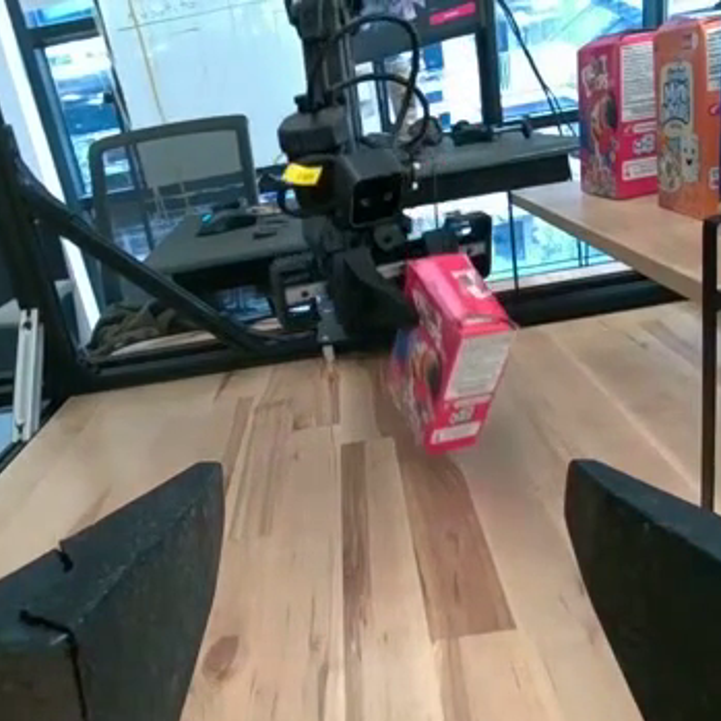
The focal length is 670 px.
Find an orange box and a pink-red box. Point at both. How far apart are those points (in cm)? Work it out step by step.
Orange box: at (691, 34), depth ~ 41.5 cm
Pink-red box: at (447, 354), depth ~ 41.9 cm
Gap across the image ~ 25.1 cm
Depth gap = 41.9 - 41.5 = 0.4 cm
Distance = sqrt(gap across the image**2 + depth gap**2) = sqrt(25.1**2 + 0.4**2) = 25.1 cm
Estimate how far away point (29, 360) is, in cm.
71.9
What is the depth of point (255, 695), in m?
0.326
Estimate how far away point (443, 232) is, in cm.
51.2
